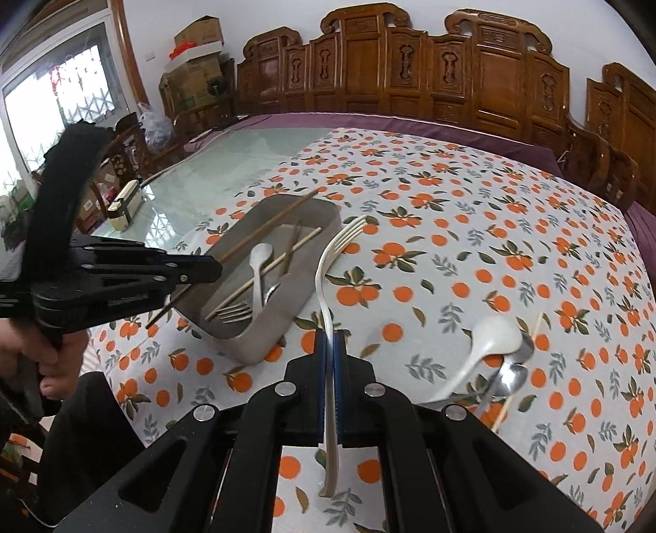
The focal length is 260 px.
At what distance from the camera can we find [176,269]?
0.160 meters

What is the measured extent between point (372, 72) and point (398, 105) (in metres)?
0.238

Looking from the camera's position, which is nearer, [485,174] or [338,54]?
[485,174]

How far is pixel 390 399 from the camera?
0.073 m

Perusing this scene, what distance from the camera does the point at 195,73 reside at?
1340mm

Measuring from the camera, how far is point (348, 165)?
1.654 ft

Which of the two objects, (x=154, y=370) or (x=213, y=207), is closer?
(x=154, y=370)

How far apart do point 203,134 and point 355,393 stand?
1.831 meters

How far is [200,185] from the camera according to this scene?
23.17 inches

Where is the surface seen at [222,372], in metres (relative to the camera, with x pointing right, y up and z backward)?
(-0.108, -0.108, -0.236)

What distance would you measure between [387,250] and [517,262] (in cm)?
17.9

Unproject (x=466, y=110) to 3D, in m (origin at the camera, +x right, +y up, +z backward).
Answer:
(0.636, 0.730, -0.919)

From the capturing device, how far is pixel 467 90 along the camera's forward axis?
2.836 ft

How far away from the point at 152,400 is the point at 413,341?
291mm

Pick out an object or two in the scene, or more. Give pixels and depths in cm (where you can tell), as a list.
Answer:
- cream plastic fork [320,279]
- white ceramic soup spoon [491,340]: 19.7 cm
- steel spoon [513,373]: 18.1 cm
- pale chopstick [536,327]: 21.1 cm
- grey rectangular metal tray [263,348]: 23.3 cm
- metal fork [234,313]: 28.3 cm

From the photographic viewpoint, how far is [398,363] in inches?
8.67

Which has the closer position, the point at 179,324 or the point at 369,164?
the point at 179,324

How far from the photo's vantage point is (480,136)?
860mm
